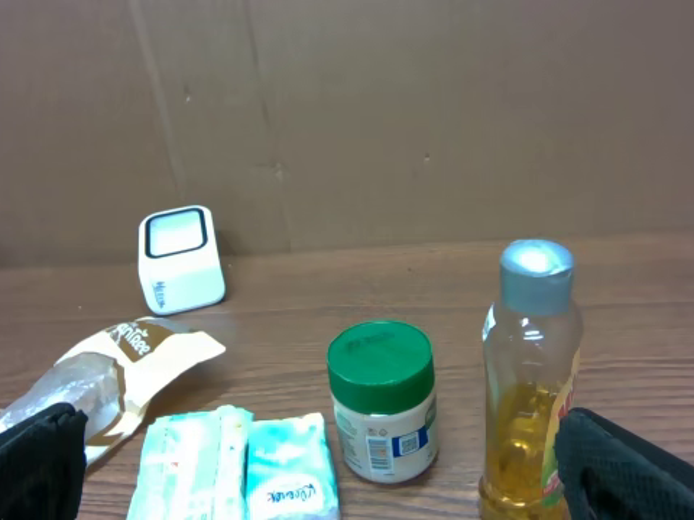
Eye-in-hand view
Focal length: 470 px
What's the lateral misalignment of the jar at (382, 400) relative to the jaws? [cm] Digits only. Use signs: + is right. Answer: +2.7
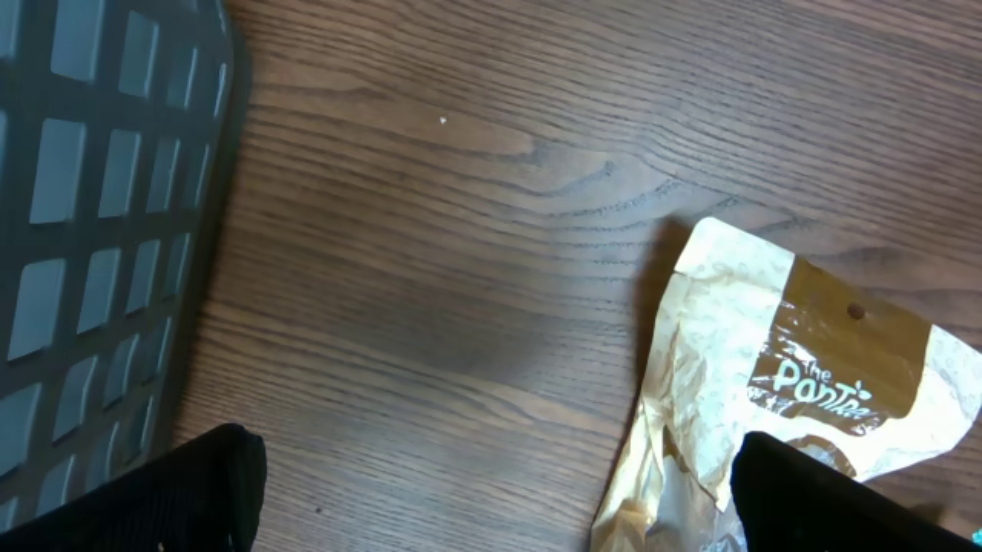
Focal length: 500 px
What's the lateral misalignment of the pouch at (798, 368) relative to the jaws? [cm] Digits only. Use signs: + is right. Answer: +12.4
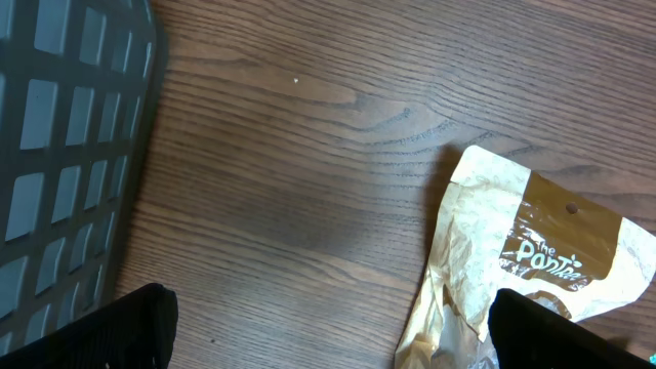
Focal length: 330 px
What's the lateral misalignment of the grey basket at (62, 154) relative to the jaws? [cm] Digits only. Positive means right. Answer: -11.3
